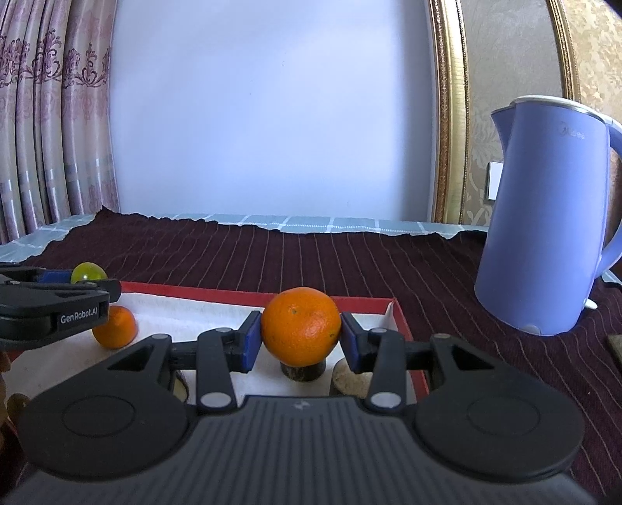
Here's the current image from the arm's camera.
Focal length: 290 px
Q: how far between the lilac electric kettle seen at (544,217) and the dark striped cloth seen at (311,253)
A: As the crow flies, the lilac electric kettle seen at (544,217) to the dark striped cloth seen at (311,253) is 30.5 centimeters.
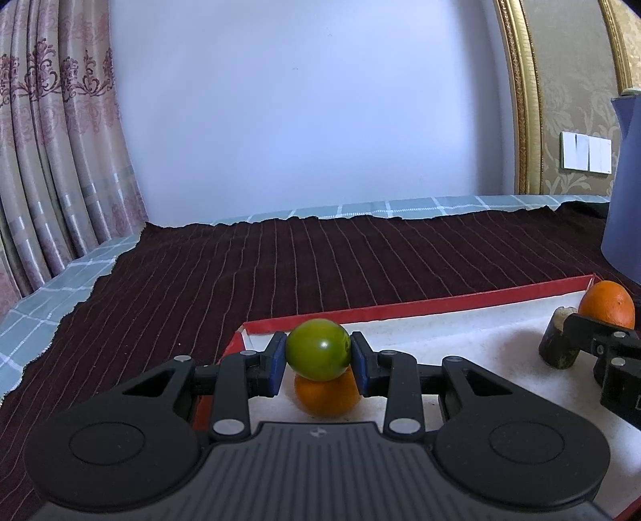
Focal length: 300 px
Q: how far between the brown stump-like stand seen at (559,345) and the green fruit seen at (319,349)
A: As the crow flies, the brown stump-like stand seen at (559,345) to the green fruit seen at (319,349) is 16.6 centimeters.
